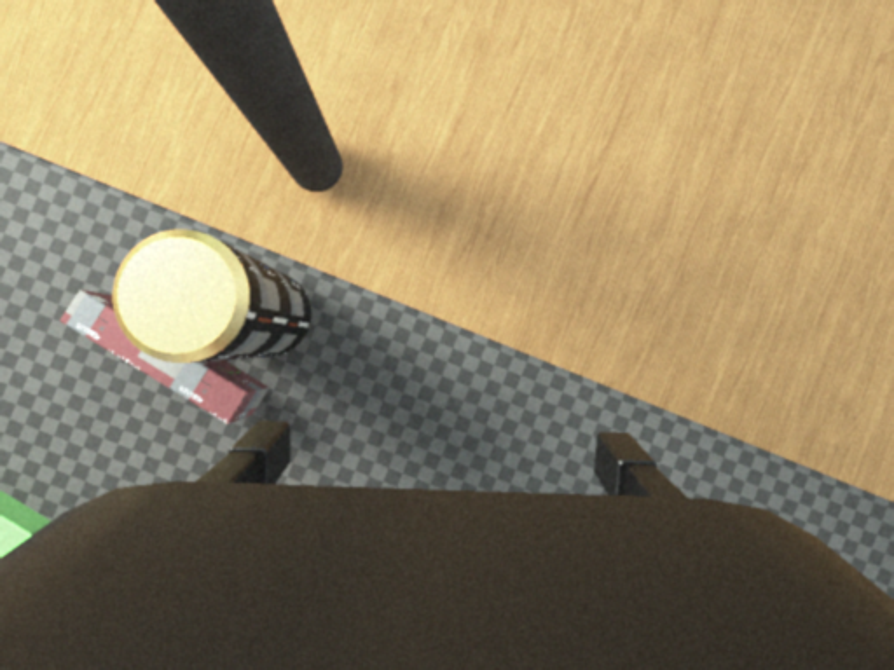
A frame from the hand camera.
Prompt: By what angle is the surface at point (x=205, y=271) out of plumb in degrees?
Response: 90 degrees.

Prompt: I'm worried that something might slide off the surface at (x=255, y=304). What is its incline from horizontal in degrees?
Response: 89 degrees.

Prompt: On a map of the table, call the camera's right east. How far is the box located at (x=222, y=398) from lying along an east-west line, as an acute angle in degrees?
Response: 32 degrees.

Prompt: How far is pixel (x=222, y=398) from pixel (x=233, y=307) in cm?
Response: 10.6 centimeters.

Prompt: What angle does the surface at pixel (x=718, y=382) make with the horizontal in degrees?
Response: 0 degrees.

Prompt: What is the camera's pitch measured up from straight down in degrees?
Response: 3 degrees.

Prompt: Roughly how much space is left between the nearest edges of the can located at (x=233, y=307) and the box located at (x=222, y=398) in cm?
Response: 1.2 centimeters.

